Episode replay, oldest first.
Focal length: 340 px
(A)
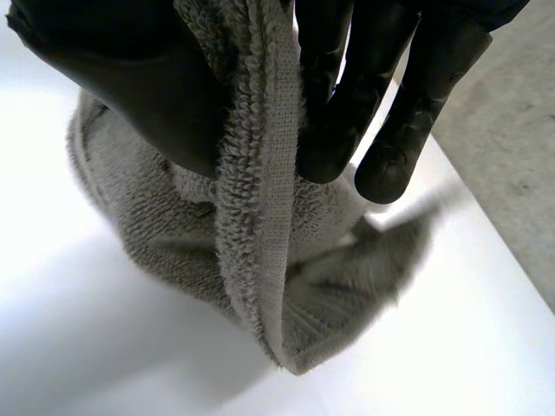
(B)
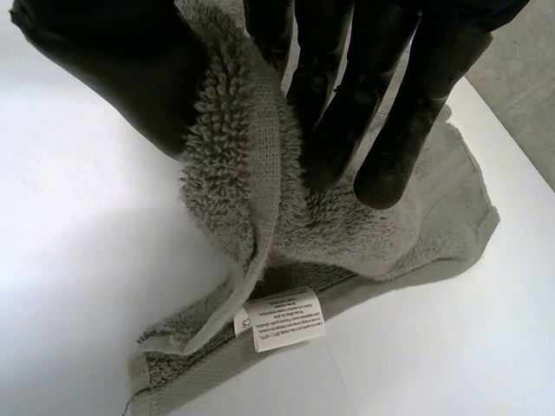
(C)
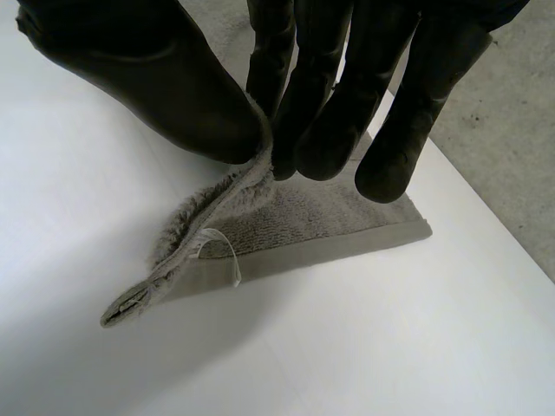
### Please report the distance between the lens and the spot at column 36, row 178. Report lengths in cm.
24.7 centimetres.

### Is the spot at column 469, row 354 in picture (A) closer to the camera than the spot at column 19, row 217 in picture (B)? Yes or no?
No.

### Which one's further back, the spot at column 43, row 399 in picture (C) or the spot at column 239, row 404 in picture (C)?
The spot at column 239, row 404 in picture (C).

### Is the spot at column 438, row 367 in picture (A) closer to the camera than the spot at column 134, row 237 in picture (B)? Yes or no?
No.

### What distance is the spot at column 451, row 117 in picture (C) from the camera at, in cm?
59.8 centimetres.

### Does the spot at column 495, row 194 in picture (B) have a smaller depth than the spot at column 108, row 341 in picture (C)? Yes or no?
No.

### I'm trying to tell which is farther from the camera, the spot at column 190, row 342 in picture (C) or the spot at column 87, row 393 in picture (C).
The spot at column 190, row 342 in picture (C).

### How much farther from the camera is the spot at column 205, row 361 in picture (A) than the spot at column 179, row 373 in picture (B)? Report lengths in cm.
5.0 centimetres.

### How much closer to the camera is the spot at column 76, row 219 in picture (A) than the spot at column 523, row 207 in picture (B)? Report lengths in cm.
22.1 centimetres.

